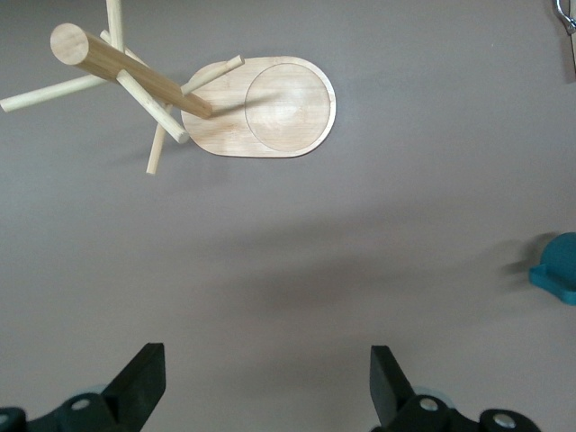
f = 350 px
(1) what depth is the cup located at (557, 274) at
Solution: 45.2 cm.
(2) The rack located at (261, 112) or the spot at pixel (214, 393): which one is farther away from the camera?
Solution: The spot at pixel (214, 393).
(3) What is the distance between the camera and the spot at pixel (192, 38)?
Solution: 48.3 cm.
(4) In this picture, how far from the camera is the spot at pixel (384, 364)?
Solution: 13.0 cm.
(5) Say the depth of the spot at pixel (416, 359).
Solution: 54.7 cm.
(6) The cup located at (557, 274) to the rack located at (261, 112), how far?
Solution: 45.1 cm.
